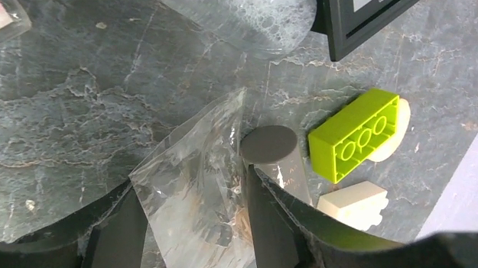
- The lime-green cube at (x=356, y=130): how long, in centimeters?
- Probably 7.1 cm.
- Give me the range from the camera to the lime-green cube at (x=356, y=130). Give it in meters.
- I'd estimate 0.206 m.
